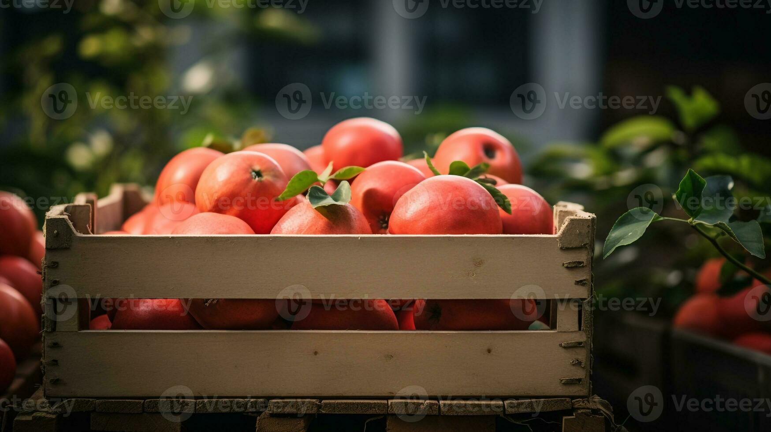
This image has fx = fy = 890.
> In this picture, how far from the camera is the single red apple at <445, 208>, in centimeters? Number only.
70
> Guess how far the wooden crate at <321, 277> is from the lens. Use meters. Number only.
0.67
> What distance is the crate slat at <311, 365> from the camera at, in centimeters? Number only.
67
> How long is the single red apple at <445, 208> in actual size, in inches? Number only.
3
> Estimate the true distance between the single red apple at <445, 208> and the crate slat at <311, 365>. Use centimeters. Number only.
16
